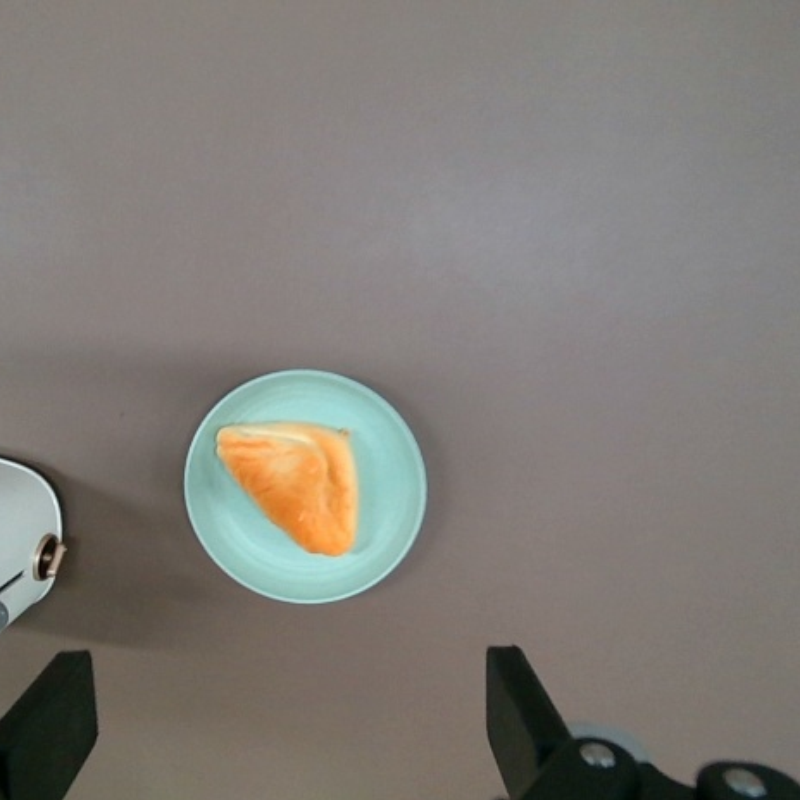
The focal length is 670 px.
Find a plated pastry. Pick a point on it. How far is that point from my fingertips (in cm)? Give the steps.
Where the fingertips would meet: at (296, 644), depth ≈ 15.5 cm
Plated pastry: at (292, 487), depth ≈ 52.4 cm
Ahead = object depth - fingertip depth = 52.4 - 15.5 = 36.9 cm
Right of the fingertips ≈ -2.7 cm
Down from the fingertips ≈ 0.3 cm
Straight-line distance = sqrt(ahead^2 + right^2 + down^2) = sqrt(36.9^2 + (-2.7)^2 + 0.3^2) = 37.0 cm
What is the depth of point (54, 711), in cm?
11.8
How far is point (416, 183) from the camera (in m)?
0.525
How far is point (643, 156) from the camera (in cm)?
51.2
